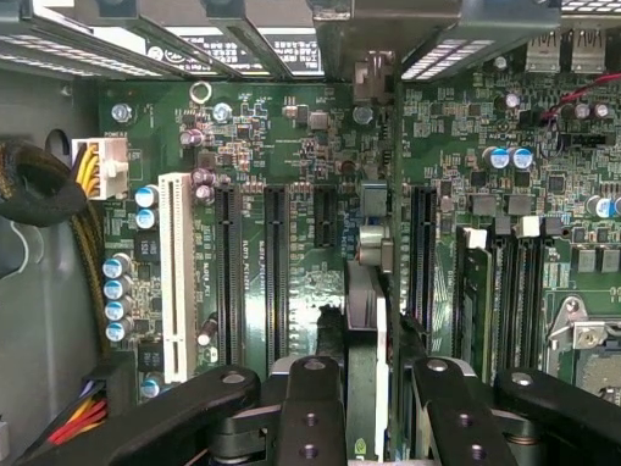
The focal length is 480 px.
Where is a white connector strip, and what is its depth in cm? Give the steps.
Position in the image: (178, 298)
Edge pixels: (162, 278), (193, 277)
Apparent span = sqrt((193 - 162)^2 + (278 - 277)^2) = 31 px
Physical span ≈ 1.2 cm
Distance from the camera = focal length * physical span / apparent span = 480 * 1.2 / 31 = 18.6 cm
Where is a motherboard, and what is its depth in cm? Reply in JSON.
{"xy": [563, 243], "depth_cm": 20.6}
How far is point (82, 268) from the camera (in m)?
0.199
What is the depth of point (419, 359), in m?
0.113
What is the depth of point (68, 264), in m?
0.190
